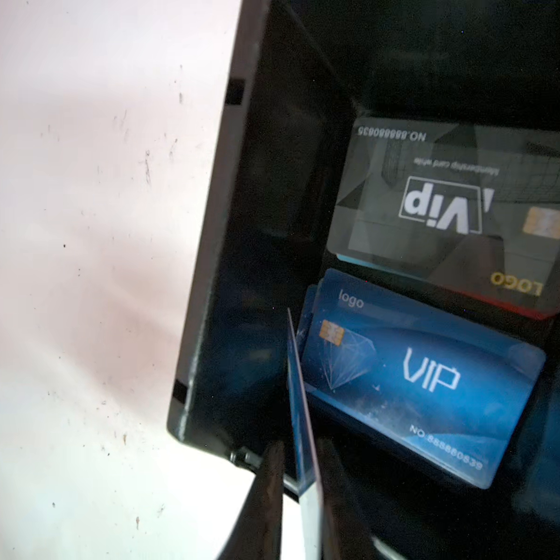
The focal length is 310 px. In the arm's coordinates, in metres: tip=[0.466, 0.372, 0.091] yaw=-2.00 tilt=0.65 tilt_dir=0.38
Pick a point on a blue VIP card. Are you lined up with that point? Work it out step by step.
Blue VIP card: pixel (416, 382)
Spot straight below the gripper: (353, 395)
Gap right in the image ≈ 0.026 m
Gap up in the image ≈ 0.010 m
Image right, in the arm's axes = (cos(yaw), sin(yaw)) = (cos(-2.00), sin(-2.00)) = (-0.416, -0.909)
Image up, in the arm's axes = (-sin(yaw), cos(yaw)) = (0.909, -0.416)
Move = gap right × image right + gap up × image up = 0.026 × (-0.416, -0.909) + 0.010 × (0.909, -0.416) = (-0.002, -0.028) m
Goal = tip + move = (0.466, 0.372) + (-0.002, -0.028) = (0.464, 0.344) m
Length of the move = √((-0.002)² + (-0.028)²) = 0.028 m
Lined up (within 0.02 m)? 0.028 ≥ 0.02, so no
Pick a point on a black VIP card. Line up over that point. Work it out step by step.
Black VIP card: pixel (465, 213)
Spot straight below the gripper: (353, 395)
Gap right in the image ≈ 0.043 m
Gap up in the image ≈ 0.071 m
Image right, in the arm's axes = (cos(yaw), sin(yaw)) = (cos(-2.00), sin(-2.00)) = (-0.416, -0.909)
Image up, in the arm's axes = (-sin(yaw), cos(yaw)) = (0.909, -0.416)
Move = gap right × image right + gap up × image up = 0.043 × (-0.416, -0.909) + 0.071 × (0.909, -0.416) = (0.047, -0.069) m
Goal = tip + move = (0.466, 0.372) + (0.047, -0.069) = (0.513, 0.303) m
Length of the move = √(0.047² + (-0.069)²) = 0.083 m
Already lined up (within 0.02 m)? 0.083 ≥ 0.02, so no
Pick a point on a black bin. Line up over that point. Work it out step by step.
Black bin: pixel (227, 242)
Spot straight below the gripper: (353, 395)
Gap right in the image ≈ -0.020 m
Gap up in the image ≈ 0.061 m
Image right, in the arm's axes = (cos(yaw), sin(yaw)) = (cos(-2.00), sin(-2.00)) = (-0.416, -0.909)
Image up, in the arm's axes = (-sin(yaw), cos(yaw)) = (0.909, -0.416)
Move = gap right × image right + gap up × image up = -0.020 × (-0.416, -0.909) + 0.061 × (0.909, -0.416) = (0.064, -0.007) m
Goal = tip + move = (0.466, 0.372) + (0.064, -0.007) = (0.530, 0.365) m
Length of the move = √(0.064² + (-0.007)²) = 0.064 m
Already lined up (within 0.02 m)? 0.064 ≥ 0.02, so no
